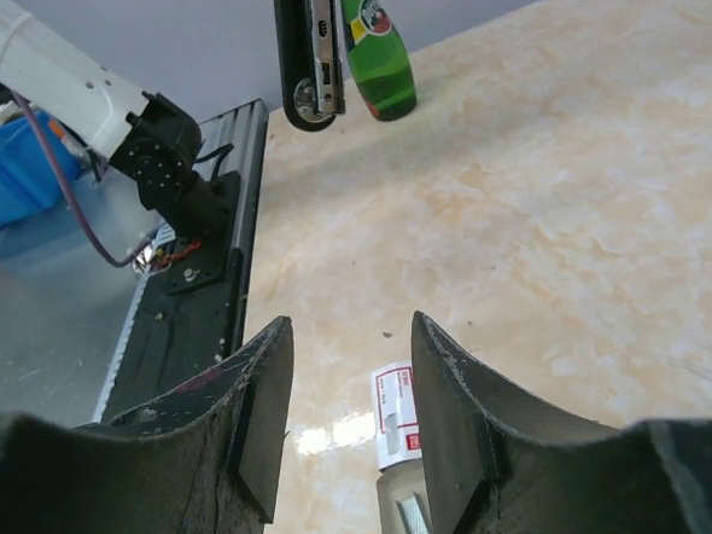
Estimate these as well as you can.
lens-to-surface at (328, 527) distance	29.2 centimetres
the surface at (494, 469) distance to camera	6.2 centimetres
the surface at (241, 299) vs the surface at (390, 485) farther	the surface at (241, 299)
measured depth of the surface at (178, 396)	8.6 centimetres
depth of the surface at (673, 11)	51.0 centimetres
